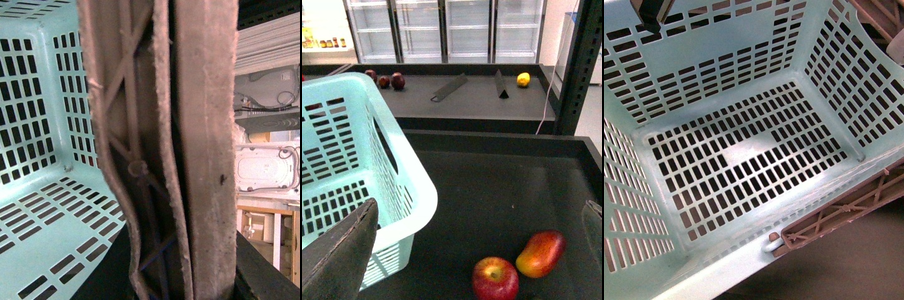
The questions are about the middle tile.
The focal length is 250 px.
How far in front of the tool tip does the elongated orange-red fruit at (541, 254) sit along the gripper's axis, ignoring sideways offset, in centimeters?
22.9 centimeters or so.

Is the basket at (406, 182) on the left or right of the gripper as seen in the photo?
Left for the basket at (406, 182).

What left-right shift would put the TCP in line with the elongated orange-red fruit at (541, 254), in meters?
Roughly 0.143 meters right for the elongated orange-red fruit at (541, 254).

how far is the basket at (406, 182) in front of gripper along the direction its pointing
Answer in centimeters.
Roughly 13.4 centimeters ahead of the tips.

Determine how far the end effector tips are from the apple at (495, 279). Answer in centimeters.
The gap is 36.6 centimeters.

